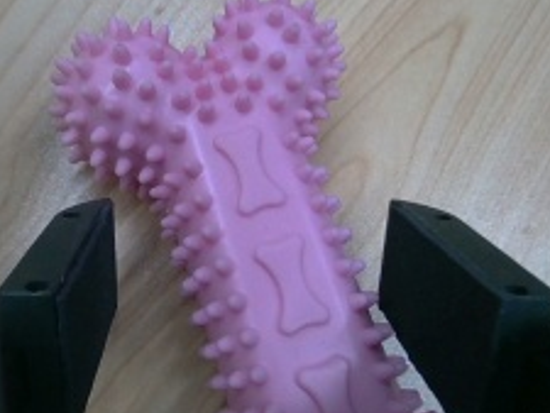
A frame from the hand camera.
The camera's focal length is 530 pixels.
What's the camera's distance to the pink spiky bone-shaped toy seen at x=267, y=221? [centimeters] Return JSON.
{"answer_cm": 8.2}

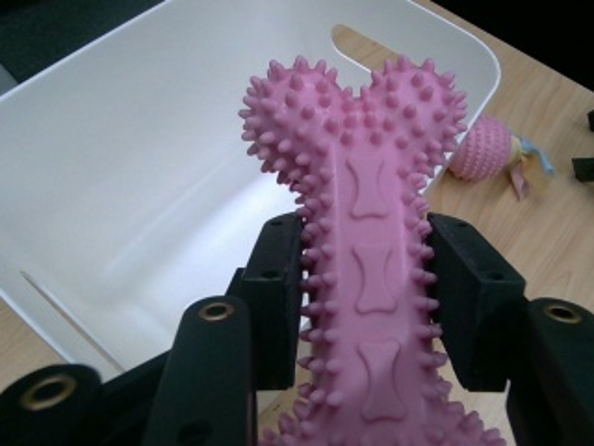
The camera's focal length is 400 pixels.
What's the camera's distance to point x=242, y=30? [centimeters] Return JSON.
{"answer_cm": 29.1}

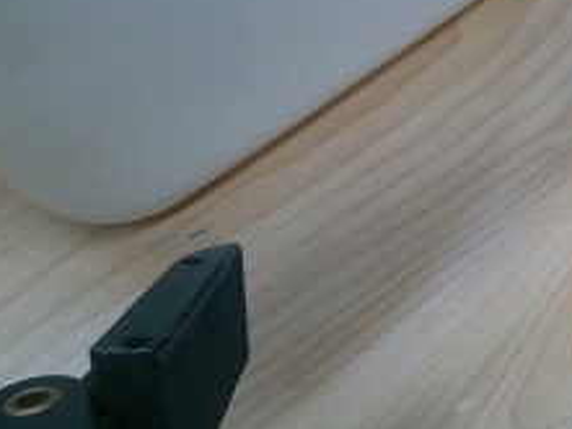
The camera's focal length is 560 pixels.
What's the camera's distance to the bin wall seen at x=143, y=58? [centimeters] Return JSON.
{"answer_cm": 13.2}

